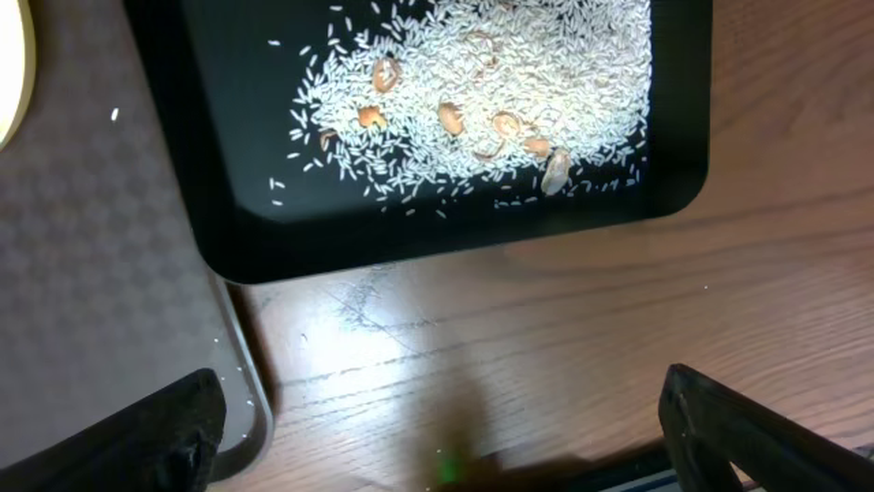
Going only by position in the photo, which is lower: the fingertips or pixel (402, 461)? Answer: In the photo, pixel (402, 461) appears lower than the fingertips.
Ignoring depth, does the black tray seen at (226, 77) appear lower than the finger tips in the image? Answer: No.
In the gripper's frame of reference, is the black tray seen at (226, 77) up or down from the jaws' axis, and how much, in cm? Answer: It's 5 cm up in the gripper's frame.
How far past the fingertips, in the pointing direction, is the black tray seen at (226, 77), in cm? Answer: Estimated 18 cm.
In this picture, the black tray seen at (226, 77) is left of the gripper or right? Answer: Should be left.
